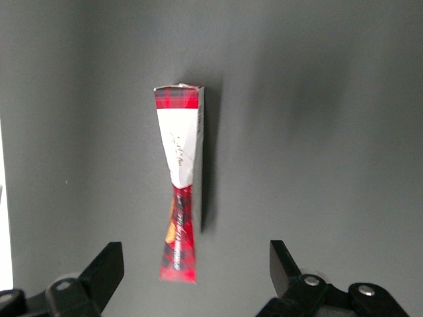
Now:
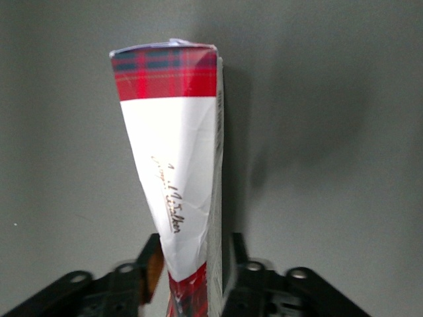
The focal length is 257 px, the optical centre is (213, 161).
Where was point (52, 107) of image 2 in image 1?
[98, 107]
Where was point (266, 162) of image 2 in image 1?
[227, 144]
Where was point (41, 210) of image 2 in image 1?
[85, 172]
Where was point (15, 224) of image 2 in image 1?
[66, 181]
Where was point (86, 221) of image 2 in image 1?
[114, 180]
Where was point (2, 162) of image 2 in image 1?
[63, 140]
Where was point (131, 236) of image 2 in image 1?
[143, 190]
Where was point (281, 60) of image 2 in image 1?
[235, 87]
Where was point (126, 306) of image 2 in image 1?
on the gripper
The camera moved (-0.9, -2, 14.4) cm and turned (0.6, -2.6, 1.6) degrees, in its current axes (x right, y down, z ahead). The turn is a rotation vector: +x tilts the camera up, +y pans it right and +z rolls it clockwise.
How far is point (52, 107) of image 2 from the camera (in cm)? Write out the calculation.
Match in image 1: (98, 107)
Lens distortion: small
With the camera's turn undone = (98, 107) rotated by (-0.6, 2.6, -1.6) degrees = (111, 114)
Shift in x = 111 - 52 = 59 px
Pixels from centre = 111 - 213 = -102 px
Depth = (focal length * move right - pixels from centre * move ahead) / shift = (257 * (-0.9) - (-102) * 14.4) / 59 = (-231.3 - (-1468.8)) / 59 = 1237.5 / 59 = 21.0 cm
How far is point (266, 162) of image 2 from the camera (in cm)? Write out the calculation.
Match in image 1: (227, 144)
Lens distortion: small
With the camera's turn undone = (227, 144) rotated by (-0.6, 2.6, -1.6) degrees = (238, 146)
Shift in x = 238 - 266 = -28 px
Pixels from centre = 238 - 213 = 25 px
Depth = (focal length * move right - pixels from centre * move ahead) / shift = (257 * (-0.9) - 25 * 14.4) / (-28) = (-231.3 - 360) / (-28) = -591.3 / (-28) = 21.1 cm
